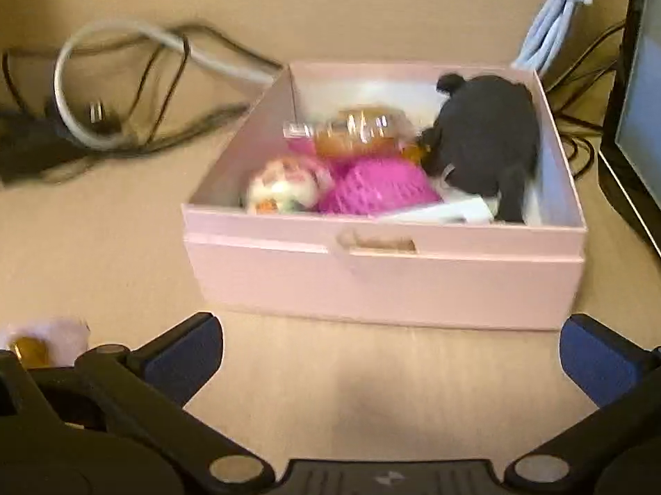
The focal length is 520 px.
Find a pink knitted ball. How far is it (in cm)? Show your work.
Location: (380, 192)
Edge pixels: (333, 187), (433, 187)
Apparent size = 433 - 333 = 100 px
True size: about 6.0 cm
Distance = focal length * true size / apparent size = 520 * 6.0 / 100 = 31.2 cm
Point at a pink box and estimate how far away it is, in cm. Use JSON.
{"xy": [383, 275], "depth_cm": 24.6}
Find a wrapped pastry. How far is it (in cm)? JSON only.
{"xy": [359, 132], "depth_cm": 32.4}
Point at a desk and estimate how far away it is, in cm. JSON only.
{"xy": [119, 239], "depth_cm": 31.7}
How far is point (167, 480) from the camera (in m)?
0.048
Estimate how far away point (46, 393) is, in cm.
6.9
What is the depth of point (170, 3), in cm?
38.7
